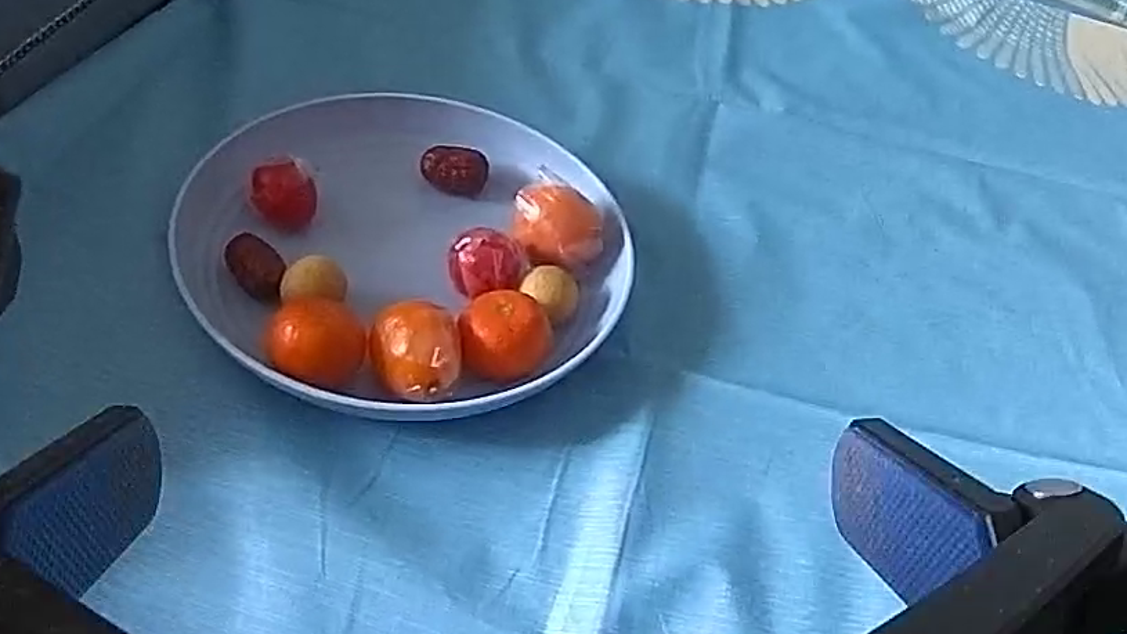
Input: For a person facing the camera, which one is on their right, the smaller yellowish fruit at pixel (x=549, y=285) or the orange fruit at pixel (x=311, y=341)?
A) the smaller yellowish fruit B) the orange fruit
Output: B)
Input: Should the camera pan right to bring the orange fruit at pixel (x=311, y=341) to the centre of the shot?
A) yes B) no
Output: B)
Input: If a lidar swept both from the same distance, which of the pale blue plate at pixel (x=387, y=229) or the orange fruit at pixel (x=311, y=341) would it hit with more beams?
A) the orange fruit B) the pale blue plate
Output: B)
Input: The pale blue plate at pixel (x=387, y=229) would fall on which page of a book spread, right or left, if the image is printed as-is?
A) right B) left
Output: B)
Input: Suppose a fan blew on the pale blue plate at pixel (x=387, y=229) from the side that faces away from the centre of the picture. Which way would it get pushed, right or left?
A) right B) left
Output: A)
